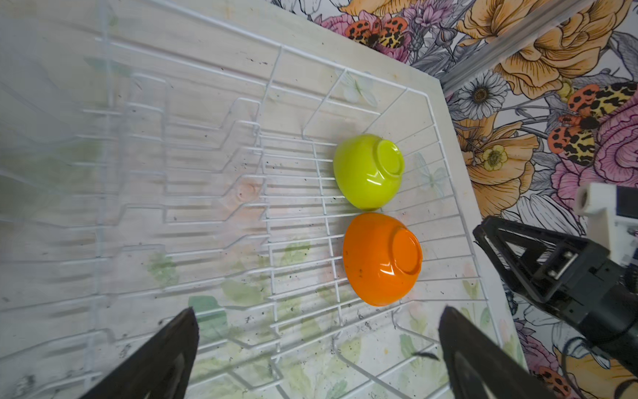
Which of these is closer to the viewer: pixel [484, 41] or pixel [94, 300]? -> pixel [94, 300]
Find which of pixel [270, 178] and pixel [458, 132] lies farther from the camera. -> pixel [458, 132]
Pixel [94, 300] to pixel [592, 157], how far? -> 32.0 in
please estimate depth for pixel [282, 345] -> 11.2 in
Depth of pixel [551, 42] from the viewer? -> 21.0 in
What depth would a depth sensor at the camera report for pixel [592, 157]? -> 19.4 in
